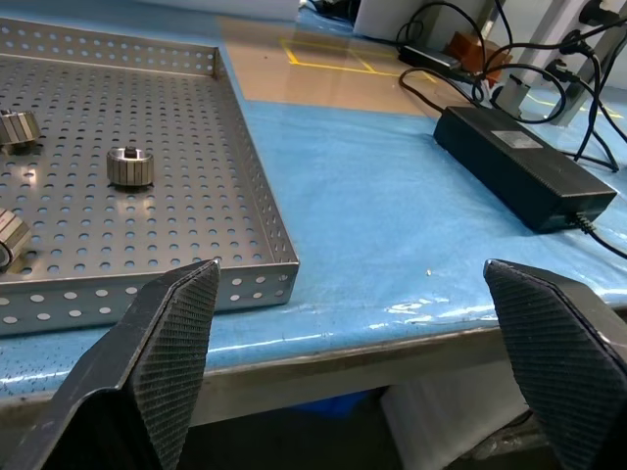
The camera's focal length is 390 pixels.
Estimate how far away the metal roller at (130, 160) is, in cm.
30.2
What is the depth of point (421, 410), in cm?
87.6
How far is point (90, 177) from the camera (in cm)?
31.5
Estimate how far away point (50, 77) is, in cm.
41.7
